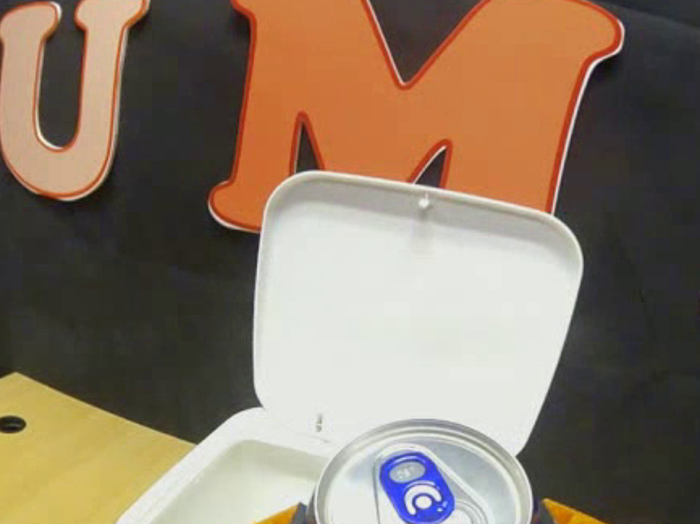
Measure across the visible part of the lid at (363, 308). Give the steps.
Real size ~ 19.4 cm
Edge pixels: (255, 293), (564, 337)
Size in the image = sqrt((564 - 255)**2 + (337 - 293)**2) = 312 px
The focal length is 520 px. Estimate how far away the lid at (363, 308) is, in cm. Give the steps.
Distance = focal length * real size / size in the image = 520 * 19.4 / 312 = 32.3 cm
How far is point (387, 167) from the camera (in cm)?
44.2
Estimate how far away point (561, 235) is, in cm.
27.2
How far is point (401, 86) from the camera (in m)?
0.41
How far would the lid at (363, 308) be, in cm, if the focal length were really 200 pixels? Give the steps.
Distance = focal length * real size / size in the image = 200 * 19.4 / 312 = 12.4 cm
